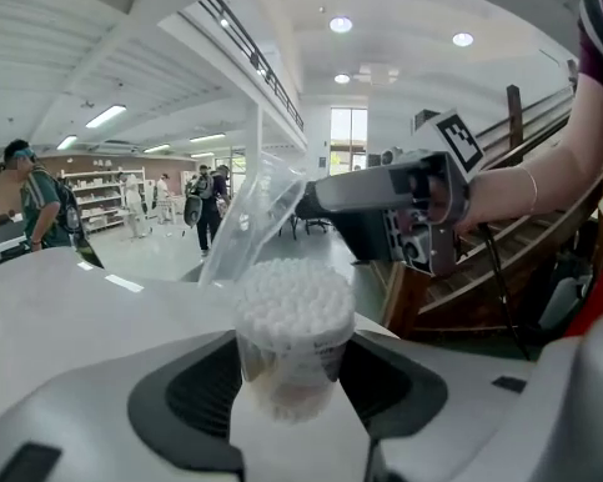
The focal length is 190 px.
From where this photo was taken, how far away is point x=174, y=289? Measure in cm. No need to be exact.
Measured from the camera, point x=174, y=289 is 29 centimetres away.
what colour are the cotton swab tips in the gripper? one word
White
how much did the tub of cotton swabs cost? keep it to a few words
Can't tell from the photo.
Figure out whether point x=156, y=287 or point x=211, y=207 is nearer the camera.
Out of point x=211, y=207 and point x=156, y=287, closest to the camera is point x=156, y=287.
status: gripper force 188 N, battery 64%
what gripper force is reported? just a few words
188 N
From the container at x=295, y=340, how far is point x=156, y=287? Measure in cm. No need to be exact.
The container at x=295, y=340 and point x=156, y=287 are 35 centimetres apart.
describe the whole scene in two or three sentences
A wrist or gripper camera looks out over a bright, white-walled indoor space, with a tub of cotton swabs held between dark gripper pads. On the right, a person's arm reaches in with another handheld device carrying a black-and-white marker, in front of a staircase. Several people stand in the background on the left, near shelves.
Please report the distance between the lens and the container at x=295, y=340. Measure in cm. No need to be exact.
From the lens, the container at x=295, y=340 is about 6 centimetres away.
